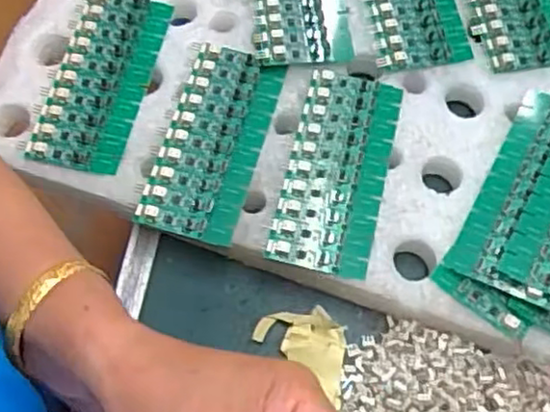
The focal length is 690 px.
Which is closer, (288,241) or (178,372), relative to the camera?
(178,372)

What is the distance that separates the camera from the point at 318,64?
47.2 cm

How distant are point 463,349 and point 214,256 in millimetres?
167

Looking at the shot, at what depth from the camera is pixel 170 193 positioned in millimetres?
432

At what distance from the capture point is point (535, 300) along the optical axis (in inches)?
15.46

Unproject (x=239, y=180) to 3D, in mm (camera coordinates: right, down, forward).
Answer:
(-23, -16, 440)

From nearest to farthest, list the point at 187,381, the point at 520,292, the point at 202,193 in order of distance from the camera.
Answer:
the point at 187,381 → the point at 520,292 → the point at 202,193

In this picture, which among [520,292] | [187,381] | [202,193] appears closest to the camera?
[187,381]

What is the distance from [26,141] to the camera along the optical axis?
0.445 metres

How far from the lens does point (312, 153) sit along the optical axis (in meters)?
0.445

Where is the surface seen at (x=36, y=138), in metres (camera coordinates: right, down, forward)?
(-0.156, -0.044, 0.447)

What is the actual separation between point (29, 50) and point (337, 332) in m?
0.291

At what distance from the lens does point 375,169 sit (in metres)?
0.444

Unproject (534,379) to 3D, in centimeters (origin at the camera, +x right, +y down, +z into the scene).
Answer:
(15.1, 10.2, 40.6)

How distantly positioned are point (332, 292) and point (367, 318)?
0.093 feet

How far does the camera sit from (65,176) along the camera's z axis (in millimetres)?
443

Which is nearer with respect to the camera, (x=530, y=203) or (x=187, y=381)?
(x=187, y=381)

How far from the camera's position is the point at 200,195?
433mm

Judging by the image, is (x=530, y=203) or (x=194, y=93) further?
(x=194, y=93)

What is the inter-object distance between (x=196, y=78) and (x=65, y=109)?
9.1 centimetres

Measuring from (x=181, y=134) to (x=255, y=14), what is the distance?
0.106 metres

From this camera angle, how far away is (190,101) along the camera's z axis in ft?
1.502

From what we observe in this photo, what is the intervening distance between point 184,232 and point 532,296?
0.678 feet
